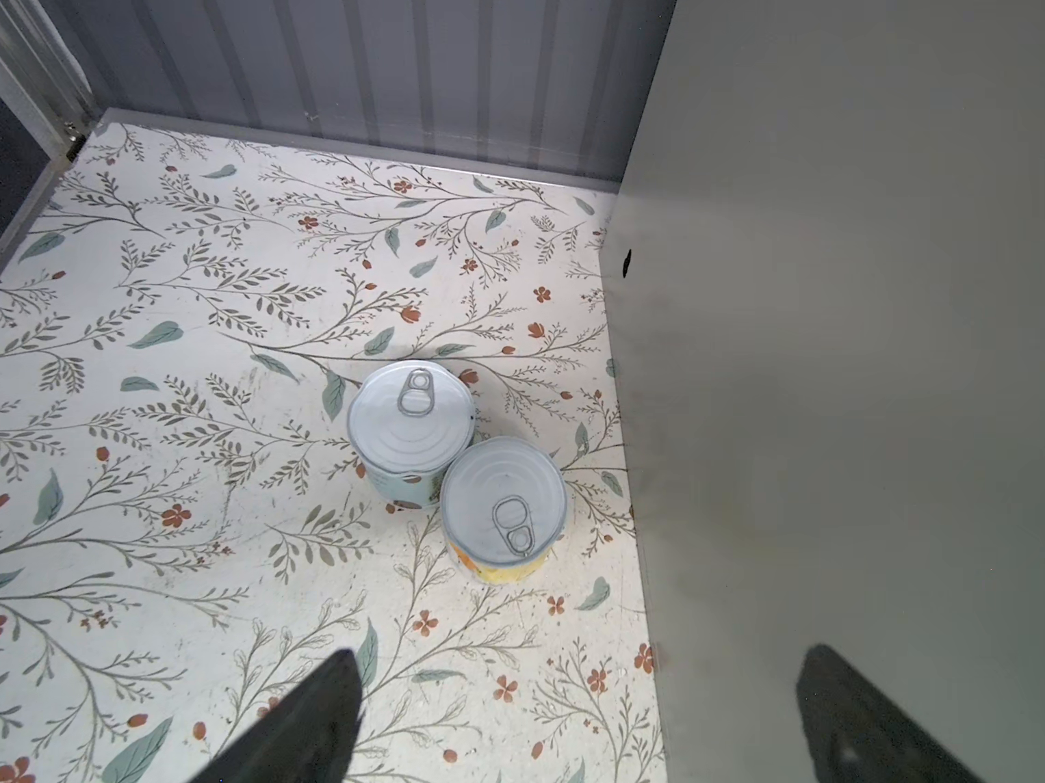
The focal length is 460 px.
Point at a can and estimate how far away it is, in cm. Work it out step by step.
Pixel: (413, 405)
Opposite edges: (352, 401), (457, 455)
Apparent span = √((457 - 352)² + (455 - 401)²) = 118 px
True span ≈ 7.1 cm
Depth = focal length · true span / apparent span = 460 · 7.1 / 118 = 27.7 cm
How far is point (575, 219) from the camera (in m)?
0.48
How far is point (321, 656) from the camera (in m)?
0.27
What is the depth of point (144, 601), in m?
0.26
